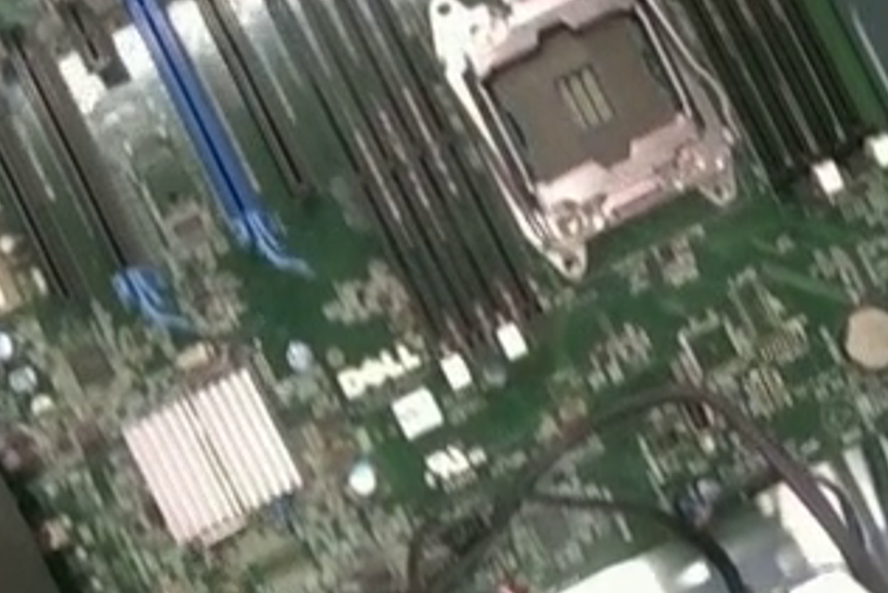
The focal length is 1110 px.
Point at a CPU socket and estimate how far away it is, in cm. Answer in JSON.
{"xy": [585, 94], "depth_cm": 36.8}
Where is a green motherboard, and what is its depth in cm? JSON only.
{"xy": [167, 150], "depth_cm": 36.2}
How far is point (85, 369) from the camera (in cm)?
35.6
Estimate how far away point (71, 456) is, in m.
0.355
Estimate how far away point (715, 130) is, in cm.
36.9
